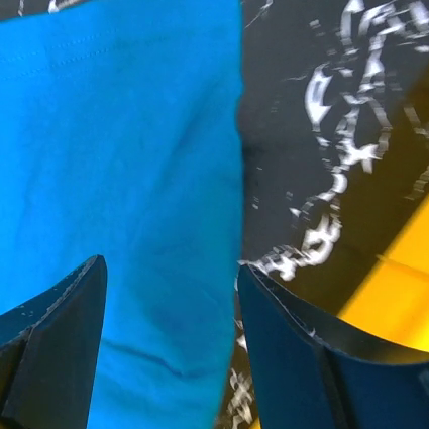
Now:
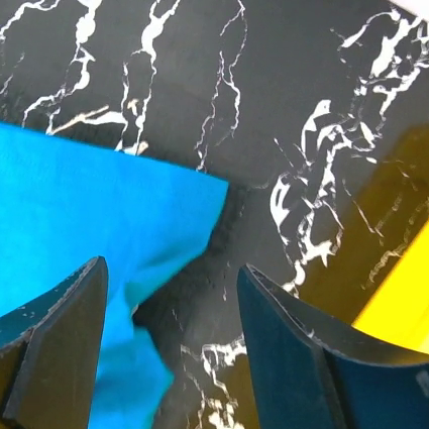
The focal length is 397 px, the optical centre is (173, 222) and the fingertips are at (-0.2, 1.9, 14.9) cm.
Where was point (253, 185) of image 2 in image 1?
[289, 76]
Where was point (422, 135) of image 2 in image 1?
out of view
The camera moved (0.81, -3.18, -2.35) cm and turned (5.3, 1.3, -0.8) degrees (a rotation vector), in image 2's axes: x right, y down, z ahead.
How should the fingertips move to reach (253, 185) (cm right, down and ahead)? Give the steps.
Same point in image 1: (289, 76)
Lens distortion: small
Corrected for the turn = (289, 76) rotated by (-5.3, -1.3, 0.8) degrees = (278, 119)
Parallax in y = 119 - 185 = -66 px
Pixels from centre = 119 - 222 = -103 px
Depth = (focal length * move down - pixels from centre * move ahead) / parallax = (397 * (-3.18) - (-103) * (-2.35)) / (-66) = (-1262.46 - 242.05) / (-66) = -1504.51 / (-66) = 22.8 cm
Right of the camera = (x - centre x) * depth / focal length = (253 - 173) * 22.8 / 397 = 4.6 cm
Down from the camera = (y - centre y) * depth / focal length = (185 - 222) * 22.8 / 397 = -2.1 cm
From the fingertips = (right, down, depth) - fingertips = (4.6, -2.1, 22.8) - (-0.2, 1.9, 14.9) = (4.8, -4.0, 7.9) cm
Would closing now pinch that exact spot? no
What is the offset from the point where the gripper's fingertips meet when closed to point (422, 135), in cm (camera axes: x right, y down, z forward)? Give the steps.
Same point in image 1: out of view, so can't triangulate
Depth by eye ≈ 24.4 cm
Right of the camera ≈ 15.5 cm
Down from the camera ≈ -5.4 cm
From the fingertips = (right, down, depth) - fingertips = (15.5, -5.4, 24.4) - (-0.2, 1.9, 14.9) = (15.7, -7.3, 9.5) cm
Would closing now pinch that exact spot? no
